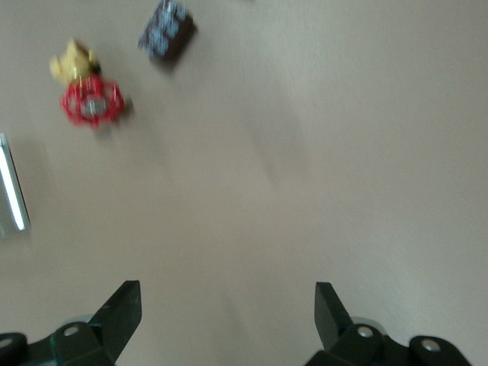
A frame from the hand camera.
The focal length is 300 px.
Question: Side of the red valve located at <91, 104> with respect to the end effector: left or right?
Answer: Left

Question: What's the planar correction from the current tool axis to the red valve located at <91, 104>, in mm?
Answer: Left by 121mm and up by 124mm

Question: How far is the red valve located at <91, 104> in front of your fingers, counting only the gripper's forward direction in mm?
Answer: 96mm

